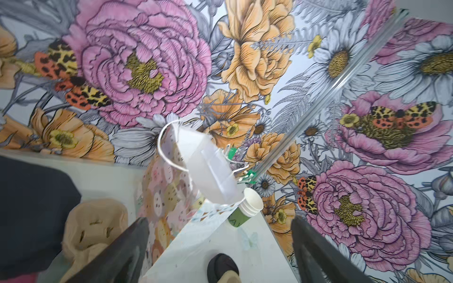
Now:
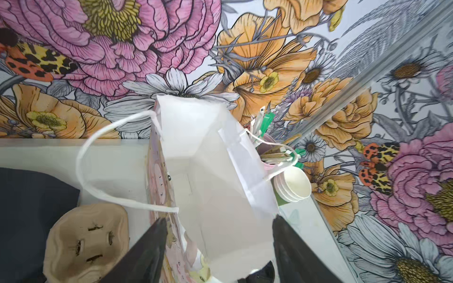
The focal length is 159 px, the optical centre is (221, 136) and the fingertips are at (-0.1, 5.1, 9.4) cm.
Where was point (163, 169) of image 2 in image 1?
[177, 157]
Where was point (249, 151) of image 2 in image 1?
[221, 160]
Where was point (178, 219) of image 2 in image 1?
[187, 177]
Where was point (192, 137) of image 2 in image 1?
[187, 152]
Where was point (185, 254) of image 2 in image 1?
[191, 192]
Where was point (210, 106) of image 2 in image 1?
[198, 134]
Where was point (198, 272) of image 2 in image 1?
[198, 199]
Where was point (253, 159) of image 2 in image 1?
[223, 164]
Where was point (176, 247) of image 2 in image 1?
[179, 204]
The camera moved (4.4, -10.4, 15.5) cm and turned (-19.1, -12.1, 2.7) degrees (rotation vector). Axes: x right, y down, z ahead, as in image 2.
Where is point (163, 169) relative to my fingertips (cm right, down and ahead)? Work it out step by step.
Match in image 1: (177, 157)
Lens distortion: small
Without the rotation = (177, 157) rotated by (19.1, 12.1, -2.7) degrees = (211, 105)
Shift in y = 105 - 169 = -64 px
Pixels from centre = 105 - 136 = -31 px
Depth = (focal length × move down - pixels from centre × move ahead) / shift = (159 × (-10.4) - (-31) × 15.5) / (-64) = (-1653.6 - (-480.5)) / (-64) = -1173.1 / (-64) = 18.3 cm
Right of the camera ≈ -6.6 cm
Down from the camera ≈ 3.6 cm
From the fingertips = (right, down, depth) - fingertips = (-6.6, 3.6, 18.3) - (-0.1, 5.1, 9.4) = (-6.5, -1.5, 8.9) cm
Between the fingers? no
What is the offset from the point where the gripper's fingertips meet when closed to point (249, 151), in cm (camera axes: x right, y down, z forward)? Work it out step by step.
Match in image 1: (221, 160)
Lens distortion: small
Without the rotation = (221, 160) rotated by (19.1, 12.1, -2.7) degrees = (255, 105)
Shift in y = 105 - 151 = -46 px
Pixels from centre = 105 - 136 = -31 px
Depth = (focal length × move down - pixels from centre × move ahead) / shift = (159 × (-10.4) - (-31) × 15.5) / (-46) = (-1653.6 - (-480.5)) / (-46) = -1173.1 / (-46) = 25.5 cm
Right of the camera ≈ 4.6 cm
Down from the camera ≈ 2.2 cm
From the fingertips = (right, down, depth) - fingertips = (4.6, 2.2, 25.5) - (-0.1, 5.1, 9.4) = (4.7, -2.9, 16.1) cm
Between the fingers? no
